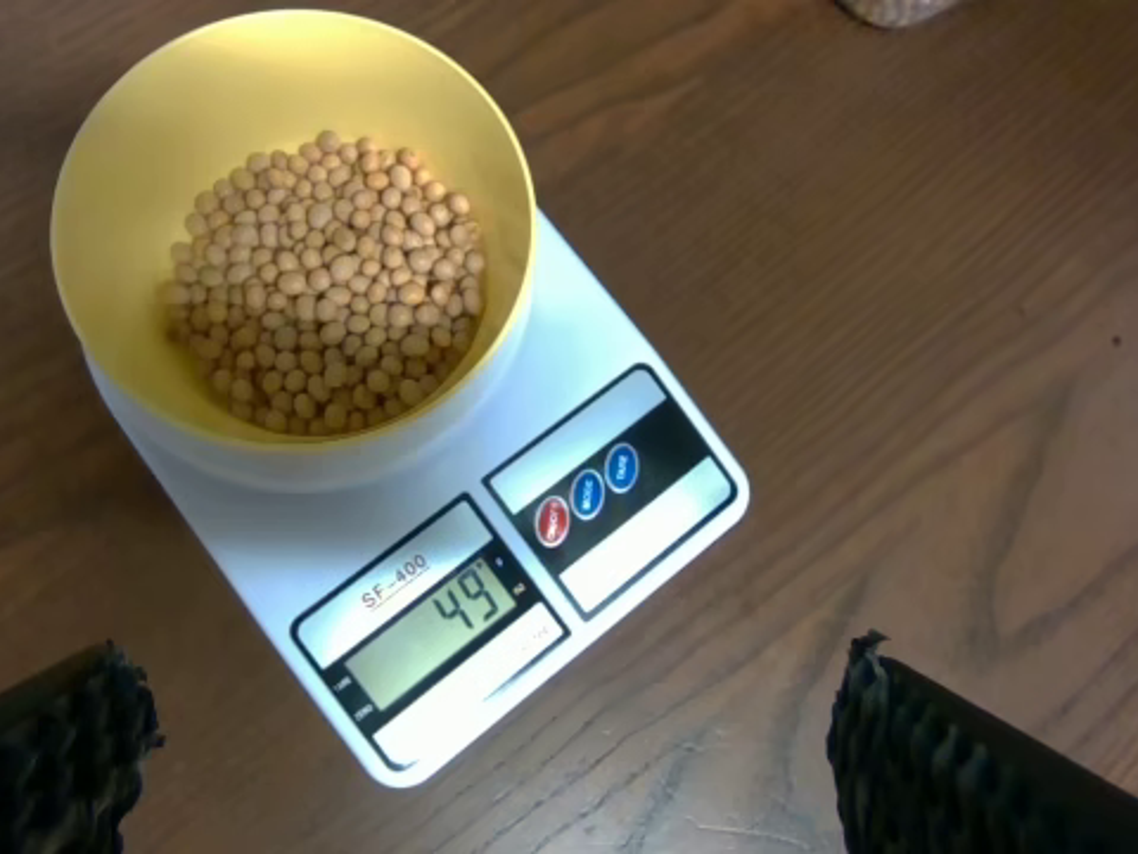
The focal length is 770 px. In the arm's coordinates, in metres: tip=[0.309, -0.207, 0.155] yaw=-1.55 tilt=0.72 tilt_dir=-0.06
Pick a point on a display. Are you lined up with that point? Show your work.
Display: pixel (444, 622)
Going straight down, the gripper lands at: (457, 661)
Error right in the picture ≈ -0.005 m
Error up in the picture ≈ 0.011 m
Picture right, in the arm's axes = (cos(yaw), sin(yaw)) = (cos(-1.55), sin(-1.55)) = (0.021, -1.000)
Picture up, in the arm's axes = (-sin(yaw), cos(yaw)) = (1.000, 0.021)
Move = error right × picture right + error up × picture up = -0.005 × (0.021, -1.000) + 0.011 × (1.000, 0.021) = (0.011, 0.005) m
Goal = tip + move = (0.309, -0.207) + (0.011, 0.005) = (0.320, -0.202) m
Length of the move = √(0.011² + 0.005²) = 0.012 m
Lined up (within 0.02 m)? 0.012 < 0.02, so yes
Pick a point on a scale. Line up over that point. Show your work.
Scale: pixel (657, 558)
Going straight down, the gripper lands at: (457, 661)
Error right in the picture ≈ 0.064 m
Error up in the picture ≈ 0.033 m
Picture right, in the arm's axes = (cos(yaw), sin(yaw)) = (cos(-1.55), sin(-1.55)) = (0.021, -1.000)
Picture up, in the arm's axes = (-sin(yaw), cos(yaw)) = (1.000, 0.021)
Move = error right × picture right + error up × picture up = 0.064 × (0.021, -1.000) + 0.033 × (1.000, 0.021) = (0.034, -0.063) m
Goal = tip + move = (0.309, -0.207) + (0.034, -0.063) = (0.343, -0.270) m
Length of the move = √(0.034² + (-0.063)²) = 0.072 m
Lined up before the move (within 0.02 m)? 0.072 ≥ 0.02, so no
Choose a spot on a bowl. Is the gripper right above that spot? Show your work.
Bowl: pixel (112, 143)
Going straight down, the gripper lands at: (457, 661)
Error right in the picture ≈ -0.094 m
Error up in the picture ≈ 0.129 m
Picture right, in the arm's axes = (cos(yaw), sin(yaw)) = (cos(-1.55), sin(-1.55)) = (0.021, -1.000)
Picture up, in the arm's axes = (-sin(yaw), cos(yaw)) = (1.000, 0.021)
Move = error right × picture right + error up × picture up = -0.094 × (0.021, -1.000) + 0.129 × (1.000, 0.021) = (0.127, 0.097) m
Goal = tip + move = (0.309, -0.207) + (0.127, 0.097) = (0.436, -0.110) m
Length of the move = √(0.127² + 0.097²) = 0.160 m
Lined up (within 0.02 m)? 0.160 ≥ 0.02, so no
